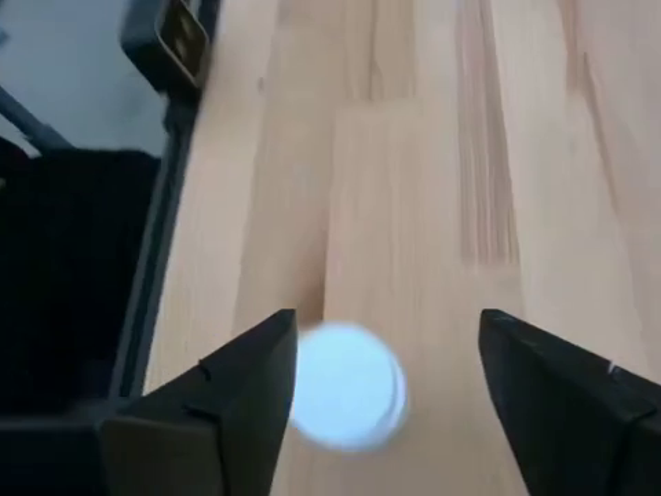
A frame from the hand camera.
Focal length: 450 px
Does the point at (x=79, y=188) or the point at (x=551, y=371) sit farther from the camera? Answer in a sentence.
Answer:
In this photo, of the point at (x=79, y=188) and the point at (x=551, y=371), the more distant one is the point at (x=79, y=188).
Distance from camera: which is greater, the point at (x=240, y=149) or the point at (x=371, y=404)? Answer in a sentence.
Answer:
Ranking the point at (x=240, y=149) and the point at (x=371, y=404) by depth, the farther comes out as the point at (x=240, y=149).
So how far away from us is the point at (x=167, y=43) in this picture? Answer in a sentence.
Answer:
The camera's distance to the point at (x=167, y=43) comes out to 25.7 centimetres.
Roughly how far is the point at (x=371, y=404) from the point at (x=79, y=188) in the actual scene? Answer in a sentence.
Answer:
Measured in 3D, the distance from the point at (x=371, y=404) to the point at (x=79, y=188) is 54.3 centimetres.
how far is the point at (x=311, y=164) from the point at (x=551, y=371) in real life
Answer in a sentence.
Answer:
The Euclidean distance from the point at (x=551, y=371) to the point at (x=311, y=164) measures 19.4 centimetres.
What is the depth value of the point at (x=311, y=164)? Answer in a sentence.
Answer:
The camera sees the point at (x=311, y=164) at a depth of 24.9 centimetres.
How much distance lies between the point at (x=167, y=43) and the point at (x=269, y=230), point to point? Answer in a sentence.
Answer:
The Euclidean distance from the point at (x=167, y=43) to the point at (x=269, y=230) measures 12.5 centimetres.
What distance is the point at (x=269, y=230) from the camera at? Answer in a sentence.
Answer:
From where the picture was taken, the point at (x=269, y=230) is about 24.0 centimetres away.
